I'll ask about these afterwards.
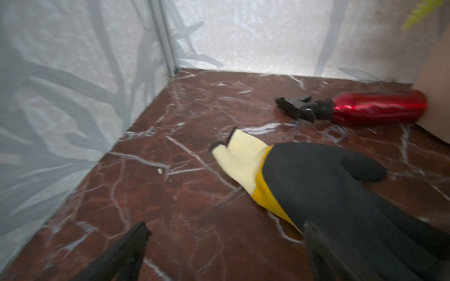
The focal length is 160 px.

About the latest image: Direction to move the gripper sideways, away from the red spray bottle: left.
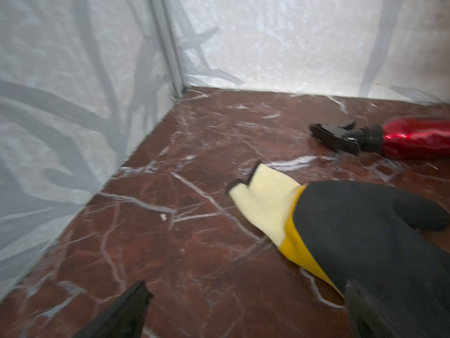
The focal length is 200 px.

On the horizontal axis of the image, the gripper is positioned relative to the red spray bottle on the left.
